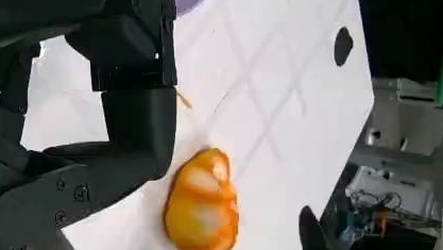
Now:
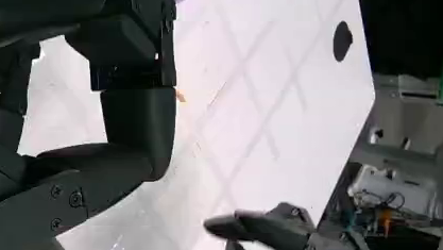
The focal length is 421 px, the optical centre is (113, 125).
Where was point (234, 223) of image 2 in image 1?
moved
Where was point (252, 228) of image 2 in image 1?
moved
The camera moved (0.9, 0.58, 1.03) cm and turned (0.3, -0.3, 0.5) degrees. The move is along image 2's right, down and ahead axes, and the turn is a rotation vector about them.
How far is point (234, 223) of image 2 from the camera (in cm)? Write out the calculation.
Match in image 1: it moved, so can't triangulate
Depth ≈ 26.5 cm
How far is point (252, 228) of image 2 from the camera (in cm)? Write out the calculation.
Match in image 1: it moved, so can't triangulate
Depth ≈ 25.3 cm
